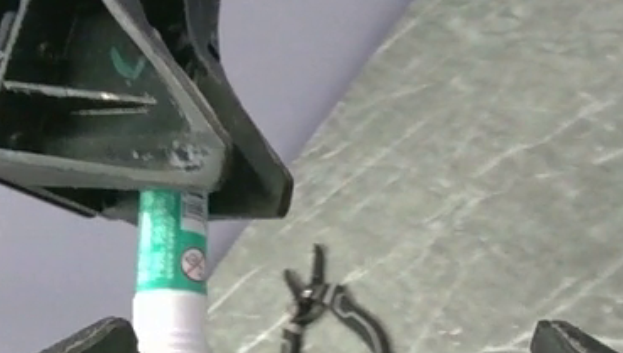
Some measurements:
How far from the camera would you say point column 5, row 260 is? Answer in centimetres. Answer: 74.3cm
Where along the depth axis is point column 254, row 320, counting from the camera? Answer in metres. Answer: 0.709m
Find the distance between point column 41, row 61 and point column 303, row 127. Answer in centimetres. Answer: 55.9cm
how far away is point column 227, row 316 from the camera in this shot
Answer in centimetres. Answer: 74.6cm
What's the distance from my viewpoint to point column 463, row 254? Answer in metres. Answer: 0.548m
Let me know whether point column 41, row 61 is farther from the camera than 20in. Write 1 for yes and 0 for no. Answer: 0
